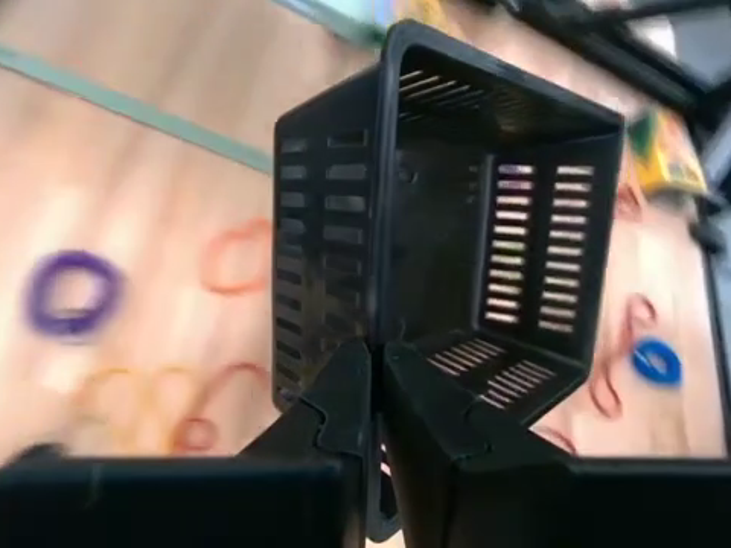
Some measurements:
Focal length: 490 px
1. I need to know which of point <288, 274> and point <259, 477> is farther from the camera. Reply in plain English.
Point <288, 274> is the more distant one.
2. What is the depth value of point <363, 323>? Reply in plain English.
About 4.7 inches.
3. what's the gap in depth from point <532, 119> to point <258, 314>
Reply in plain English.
By about 5.6 inches.
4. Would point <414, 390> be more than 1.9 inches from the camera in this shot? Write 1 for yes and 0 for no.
1
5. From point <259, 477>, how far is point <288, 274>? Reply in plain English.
About 4.6 inches apart.
